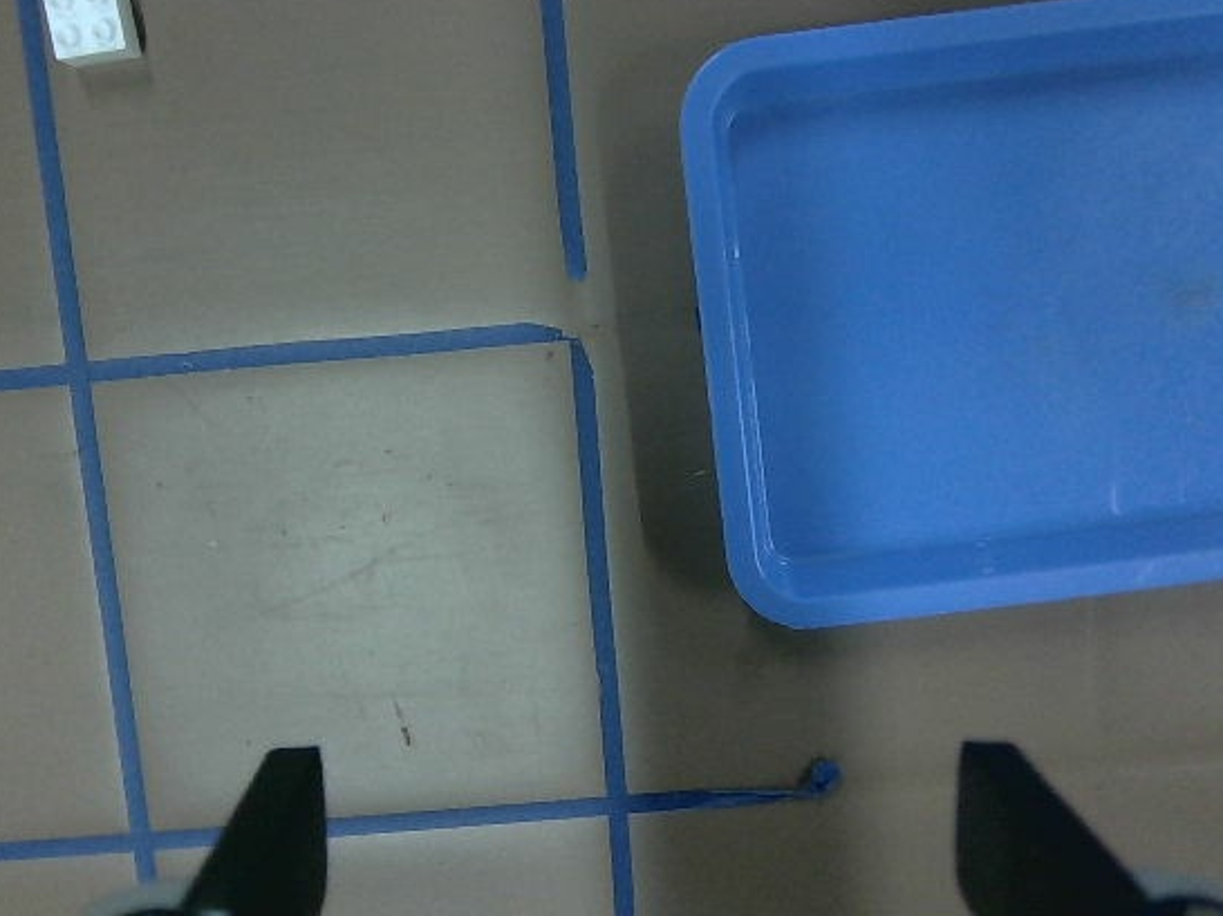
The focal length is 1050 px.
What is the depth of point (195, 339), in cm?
48.2
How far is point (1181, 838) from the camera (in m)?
0.496
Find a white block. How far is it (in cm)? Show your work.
Location: (90, 10)
Endpoints: (50, 29), (132, 14)
Span in pixels = √((132 - 50)² + (29 - 14)²) = 83 px
Actual span ≈ 3.6 cm
Distance from the camera = focal length × actual span / span in pixels = 1050 × 3.6 / 83 = 45.5 cm
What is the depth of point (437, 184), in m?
0.471
